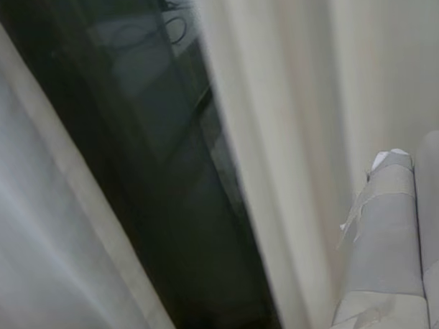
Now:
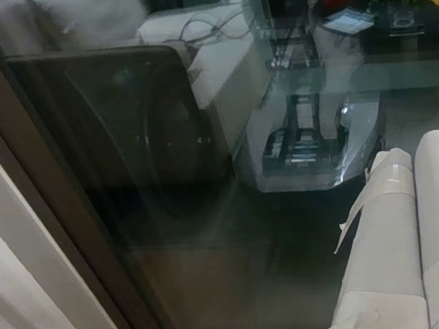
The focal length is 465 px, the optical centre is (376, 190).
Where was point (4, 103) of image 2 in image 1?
out of view
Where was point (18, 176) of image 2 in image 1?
out of view
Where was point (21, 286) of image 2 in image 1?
out of view
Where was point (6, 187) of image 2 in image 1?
out of view
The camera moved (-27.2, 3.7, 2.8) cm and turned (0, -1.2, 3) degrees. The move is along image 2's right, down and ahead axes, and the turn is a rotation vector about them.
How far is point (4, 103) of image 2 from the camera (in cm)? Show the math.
Match in image 1: out of view, so can't triangulate
Depth by eye ~ 72.6 cm
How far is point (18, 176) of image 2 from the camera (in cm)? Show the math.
Match in image 1: out of view, so can't triangulate
Depth by eye ~ 80.9 cm
